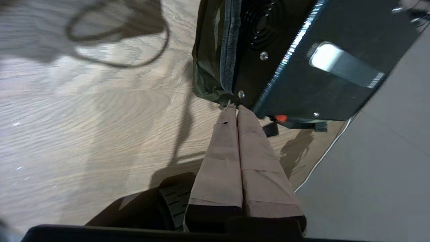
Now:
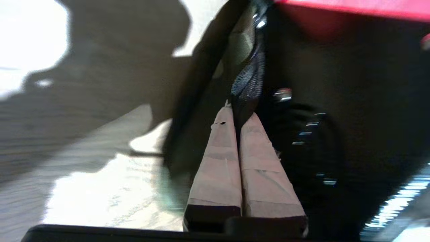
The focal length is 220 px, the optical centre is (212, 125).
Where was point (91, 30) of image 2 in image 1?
out of view
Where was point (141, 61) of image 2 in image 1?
out of view
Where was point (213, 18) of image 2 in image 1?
out of view
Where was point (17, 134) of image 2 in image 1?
out of view
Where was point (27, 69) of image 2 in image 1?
out of view
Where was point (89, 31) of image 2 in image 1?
out of view
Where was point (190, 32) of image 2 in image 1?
out of view
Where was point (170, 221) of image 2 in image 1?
[157, 94]
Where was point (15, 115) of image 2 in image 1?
out of view
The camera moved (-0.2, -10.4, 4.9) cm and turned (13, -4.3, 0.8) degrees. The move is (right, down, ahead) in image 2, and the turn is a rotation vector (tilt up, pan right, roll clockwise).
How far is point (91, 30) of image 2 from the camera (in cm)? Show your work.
In image 1: out of view, so can't triangulate
Depth ≈ 17.2 cm
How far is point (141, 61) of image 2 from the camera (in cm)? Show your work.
In image 1: out of view, so can't triangulate
Depth ≈ 19.9 cm
